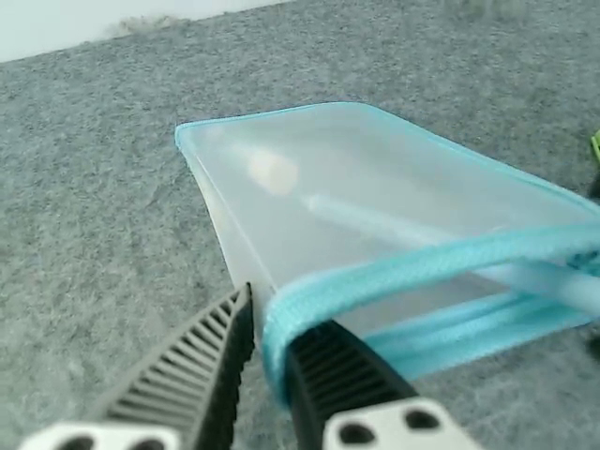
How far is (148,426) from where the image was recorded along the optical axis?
75mm

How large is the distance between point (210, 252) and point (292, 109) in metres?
0.111

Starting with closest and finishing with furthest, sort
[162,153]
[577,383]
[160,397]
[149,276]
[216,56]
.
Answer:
[160,397], [577,383], [149,276], [162,153], [216,56]

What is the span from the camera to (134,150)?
10.95 inches

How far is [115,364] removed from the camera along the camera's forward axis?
0.201 metres

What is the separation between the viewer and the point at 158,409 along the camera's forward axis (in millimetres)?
80

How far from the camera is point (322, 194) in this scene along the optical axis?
219mm

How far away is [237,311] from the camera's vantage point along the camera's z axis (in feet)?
0.367

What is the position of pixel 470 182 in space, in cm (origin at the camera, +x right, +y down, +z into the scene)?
(9.4, -2.5, 23.4)

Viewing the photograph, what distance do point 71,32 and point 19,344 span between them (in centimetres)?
25.8

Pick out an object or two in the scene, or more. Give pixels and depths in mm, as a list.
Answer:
- translucent pouch (375, 187): 227 mm
- light-blue pen (375, 220): 210 mm

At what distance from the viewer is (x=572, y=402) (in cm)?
18.4

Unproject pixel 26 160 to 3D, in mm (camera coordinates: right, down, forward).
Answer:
(-177, -43, 276)

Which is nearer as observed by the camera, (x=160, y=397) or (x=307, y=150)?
(x=160, y=397)

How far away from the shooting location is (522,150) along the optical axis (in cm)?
26.3

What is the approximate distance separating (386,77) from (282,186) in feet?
0.464

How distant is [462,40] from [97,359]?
1.071 ft

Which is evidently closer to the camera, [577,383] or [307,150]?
[577,383]
